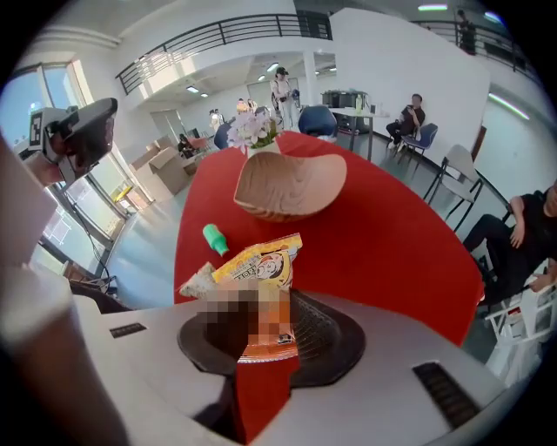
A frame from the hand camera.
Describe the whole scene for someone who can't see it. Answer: A gripper is near a shiny snack packet at a red table, which also holds a wooden bowl, a small green bottle and some pale purple flowers. Behind it is a bright indoor space with white walls, chairs, cardboard boxes and an upper level with a black railing. A few people are in the room, some seated and some standing.
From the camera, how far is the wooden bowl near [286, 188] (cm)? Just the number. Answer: 34
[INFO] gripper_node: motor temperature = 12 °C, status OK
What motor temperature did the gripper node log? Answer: 12 °C
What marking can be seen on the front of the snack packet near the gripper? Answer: The packet has a cartoon-like face printed on it.
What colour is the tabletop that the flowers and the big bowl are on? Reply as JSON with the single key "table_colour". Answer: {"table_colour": "red"}
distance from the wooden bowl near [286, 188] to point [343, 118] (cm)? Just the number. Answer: 379
